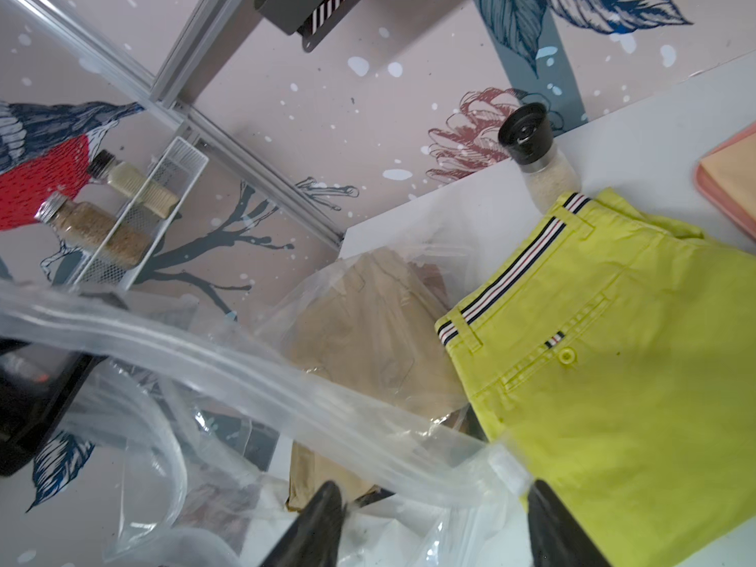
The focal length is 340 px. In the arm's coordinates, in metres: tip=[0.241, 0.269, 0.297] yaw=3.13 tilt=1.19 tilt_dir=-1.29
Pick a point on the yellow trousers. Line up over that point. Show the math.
Yellow trousers: pixel (673, 369)
Where the gripper would land: (613, 542)
Gap right in the image: about 0.074 m
Gap up in the image: about 0.102 m
Image right, in the arm's axes = (cos(yaw), sin(yaw)) = (cos(3.13), sin(3.13)) = (-1.000, 0.012)
Image up, in the arm's axes = (-sin(yaw), cos(yaw)) = (-0.012, -1.000)
Move = gap right * image right + gap up * image up = 0.074 * (-1.000, 0.012) + 0.102 * (-0.012, -1.000) = (-0.075, -0.101) m
New position = tip + move = (0.241, 0.269) + (-0.075, -0.101) = (0.166, 0.168) m
Distance to move = sqrt((-0.075)^2 + (-0.101)^2) = 0.126 m
Lined up before the move (within 0.02 m)? 0.126 >= 0.02, so no
